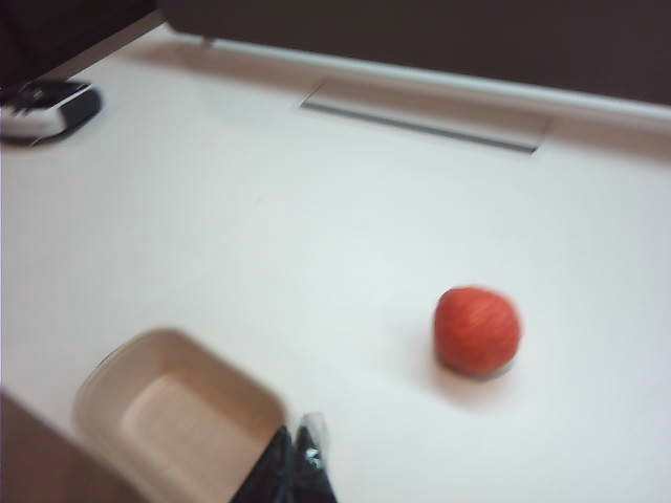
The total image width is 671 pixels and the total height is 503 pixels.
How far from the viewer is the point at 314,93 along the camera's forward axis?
0.815 meters

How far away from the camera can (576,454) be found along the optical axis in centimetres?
37.0

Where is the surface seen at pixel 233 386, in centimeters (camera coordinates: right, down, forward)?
(-9.7, 12.2, 42.6)

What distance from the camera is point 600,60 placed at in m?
0.612

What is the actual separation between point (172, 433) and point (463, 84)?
65.9cm

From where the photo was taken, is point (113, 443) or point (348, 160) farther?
point (348, 160)

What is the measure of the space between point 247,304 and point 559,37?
515mm

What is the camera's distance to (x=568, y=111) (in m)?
0.693

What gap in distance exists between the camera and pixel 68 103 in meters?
0.783

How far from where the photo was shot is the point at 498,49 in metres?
0.669

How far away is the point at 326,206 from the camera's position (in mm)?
605

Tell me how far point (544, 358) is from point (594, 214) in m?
0.211

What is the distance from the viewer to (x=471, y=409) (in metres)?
0.403

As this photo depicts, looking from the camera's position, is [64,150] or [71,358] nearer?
[71,358]

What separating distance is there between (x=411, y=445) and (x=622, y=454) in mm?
160

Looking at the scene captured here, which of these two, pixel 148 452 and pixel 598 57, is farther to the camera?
pixel 598 57

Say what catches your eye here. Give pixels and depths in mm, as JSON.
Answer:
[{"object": "orange", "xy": [477, 330], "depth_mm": 382}, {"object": "lunchbox", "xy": [173, 414], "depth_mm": 428}]

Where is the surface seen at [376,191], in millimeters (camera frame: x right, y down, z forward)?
(46, -76, 616)
